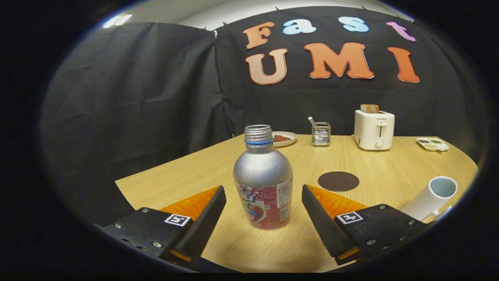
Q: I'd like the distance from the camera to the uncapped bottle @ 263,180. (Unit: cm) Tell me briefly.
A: In camera coordinates, the uncapped bottle @ 263,180 has a depth of 15.8 cm.
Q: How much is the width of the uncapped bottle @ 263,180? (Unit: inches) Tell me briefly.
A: The true width of the uncapped bottle @ 263,180 is 2.7 in.
